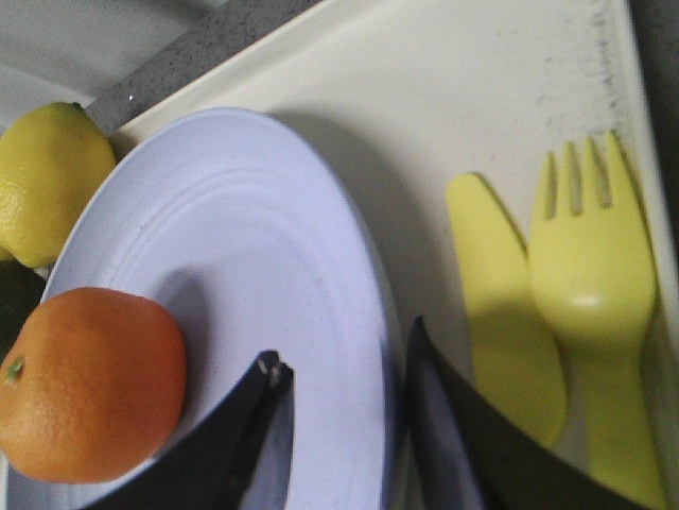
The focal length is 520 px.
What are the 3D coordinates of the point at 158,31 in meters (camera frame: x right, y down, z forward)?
(-0.106, -0.126, 0.315)

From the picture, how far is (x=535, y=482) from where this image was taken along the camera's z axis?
65 millimetres

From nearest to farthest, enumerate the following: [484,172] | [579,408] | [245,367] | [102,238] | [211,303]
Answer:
[579,408]
[484,172]
[245,367]
[211,303]
[102,238]

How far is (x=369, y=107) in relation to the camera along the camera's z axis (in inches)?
7.30

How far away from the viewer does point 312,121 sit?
204 mm

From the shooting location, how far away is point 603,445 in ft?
0.364

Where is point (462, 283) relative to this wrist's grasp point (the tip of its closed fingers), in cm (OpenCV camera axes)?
(3.2, -2.1, 2.9)

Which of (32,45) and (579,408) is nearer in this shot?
(579,408)

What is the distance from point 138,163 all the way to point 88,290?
6.5cm

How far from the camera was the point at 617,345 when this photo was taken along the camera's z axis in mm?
112

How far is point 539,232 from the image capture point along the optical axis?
5.08 inches

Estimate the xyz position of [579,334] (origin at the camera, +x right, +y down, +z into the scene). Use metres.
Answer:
(0.054, 0.020, 0.117)

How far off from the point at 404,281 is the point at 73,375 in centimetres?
11.0

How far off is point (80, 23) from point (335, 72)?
0.193m

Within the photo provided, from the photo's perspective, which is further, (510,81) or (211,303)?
(211,303)

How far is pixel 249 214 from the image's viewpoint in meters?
0.210

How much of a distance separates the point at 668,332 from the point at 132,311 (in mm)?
169

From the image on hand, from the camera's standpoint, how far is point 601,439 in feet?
0.366

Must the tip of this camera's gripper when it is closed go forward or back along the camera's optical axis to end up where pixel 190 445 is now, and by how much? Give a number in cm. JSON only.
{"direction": "back", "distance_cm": 3.9}

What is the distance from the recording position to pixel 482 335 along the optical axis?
135 millimetres

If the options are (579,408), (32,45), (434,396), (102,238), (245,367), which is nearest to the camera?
(434,396)

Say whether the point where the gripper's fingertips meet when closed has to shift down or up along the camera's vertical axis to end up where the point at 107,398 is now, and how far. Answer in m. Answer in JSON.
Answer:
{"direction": "down", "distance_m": 0.019}

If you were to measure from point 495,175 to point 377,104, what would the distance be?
57 millimetres

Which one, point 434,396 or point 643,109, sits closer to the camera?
point 434,396

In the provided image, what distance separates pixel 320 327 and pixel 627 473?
0.307 feet

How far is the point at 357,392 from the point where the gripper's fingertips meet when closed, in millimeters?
41

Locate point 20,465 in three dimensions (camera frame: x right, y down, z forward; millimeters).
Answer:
(-104, 74, 174)
